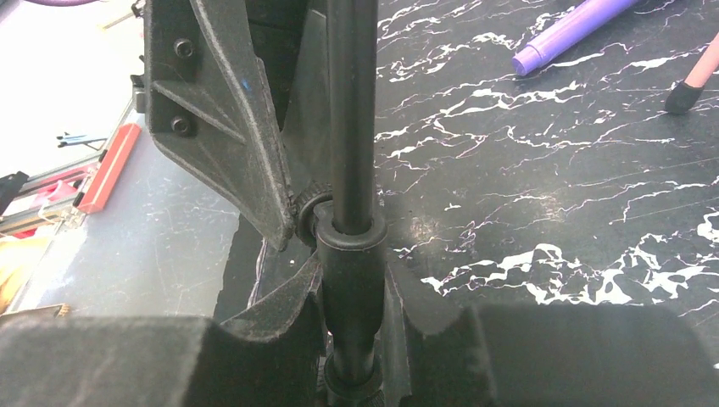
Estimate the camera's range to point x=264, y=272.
Around 42 cm
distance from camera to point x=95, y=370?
Around 3 cm
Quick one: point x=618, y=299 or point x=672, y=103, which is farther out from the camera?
Point x=672, y=103
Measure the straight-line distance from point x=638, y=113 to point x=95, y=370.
Around 43 cm
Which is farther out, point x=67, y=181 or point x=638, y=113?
Point x=67, y=181
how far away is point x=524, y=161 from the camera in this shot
Around 36 cm
